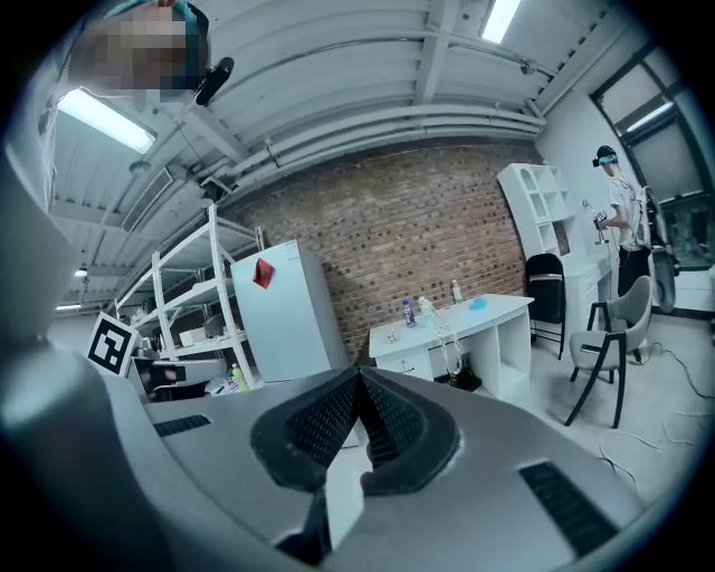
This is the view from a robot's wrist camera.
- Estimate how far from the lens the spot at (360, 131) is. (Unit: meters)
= 1.22
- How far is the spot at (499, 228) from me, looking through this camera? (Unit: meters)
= 1.41
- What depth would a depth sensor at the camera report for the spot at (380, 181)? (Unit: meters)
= 1.49
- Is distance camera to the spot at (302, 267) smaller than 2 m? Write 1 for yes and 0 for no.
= 1
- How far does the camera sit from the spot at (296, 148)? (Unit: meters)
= 1.27
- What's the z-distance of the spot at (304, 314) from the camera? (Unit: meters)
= 0.95
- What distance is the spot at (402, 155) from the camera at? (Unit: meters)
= 1.47
